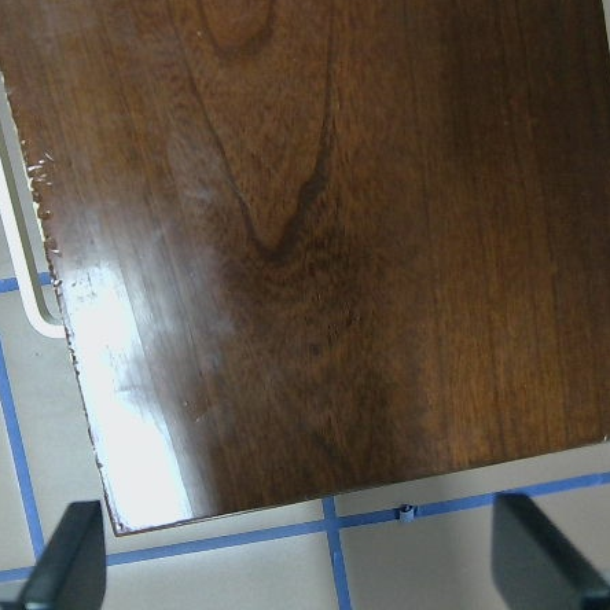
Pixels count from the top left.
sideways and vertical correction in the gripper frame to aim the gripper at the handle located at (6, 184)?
14 centimeters left, then 9 centimeters up
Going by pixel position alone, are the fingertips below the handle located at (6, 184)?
yes
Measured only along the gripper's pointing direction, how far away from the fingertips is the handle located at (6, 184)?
19 centimeters
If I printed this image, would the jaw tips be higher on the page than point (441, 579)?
yes
